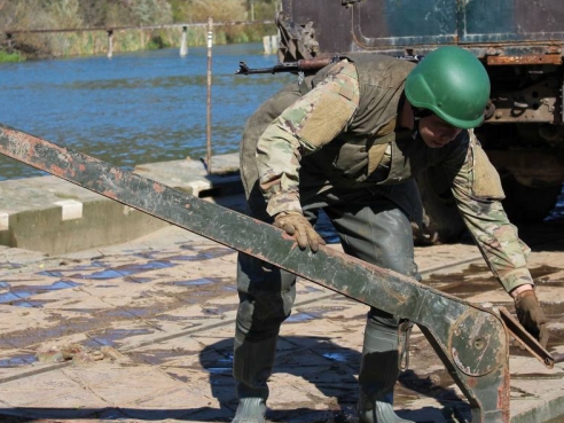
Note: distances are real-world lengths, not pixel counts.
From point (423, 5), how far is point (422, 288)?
16.7 ft

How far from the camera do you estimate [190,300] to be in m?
8.45

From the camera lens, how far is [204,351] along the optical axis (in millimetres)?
6966

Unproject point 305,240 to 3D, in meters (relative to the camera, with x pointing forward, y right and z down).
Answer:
(4.43, 0.08, 0.10)

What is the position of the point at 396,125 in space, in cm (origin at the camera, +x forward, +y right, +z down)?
(490, 43, -33)

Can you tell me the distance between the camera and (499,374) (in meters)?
4.67

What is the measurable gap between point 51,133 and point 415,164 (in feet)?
55.2

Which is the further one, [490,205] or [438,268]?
[438,268]

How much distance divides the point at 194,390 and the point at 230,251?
13.7 ft

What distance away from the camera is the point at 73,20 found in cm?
4593

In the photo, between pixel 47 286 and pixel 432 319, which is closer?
pixel 432 319

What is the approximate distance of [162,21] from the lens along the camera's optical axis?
55.2 meters

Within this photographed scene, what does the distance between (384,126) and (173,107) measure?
69.9ft

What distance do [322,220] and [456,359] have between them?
781 centimetres

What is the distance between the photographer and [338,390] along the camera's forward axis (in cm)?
610

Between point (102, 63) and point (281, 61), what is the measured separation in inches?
1118

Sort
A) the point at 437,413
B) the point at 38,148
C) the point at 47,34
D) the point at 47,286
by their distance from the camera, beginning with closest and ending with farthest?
the point at 38,148 < the point at 437,413 < the point at 47,286 < the point at 47,34

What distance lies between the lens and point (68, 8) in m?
48.3

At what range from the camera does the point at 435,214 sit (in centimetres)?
1015

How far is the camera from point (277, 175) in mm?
4541

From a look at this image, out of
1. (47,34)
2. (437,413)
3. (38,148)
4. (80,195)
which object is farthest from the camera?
(47,34)

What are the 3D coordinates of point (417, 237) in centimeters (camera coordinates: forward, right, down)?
(1024, 107, 21)
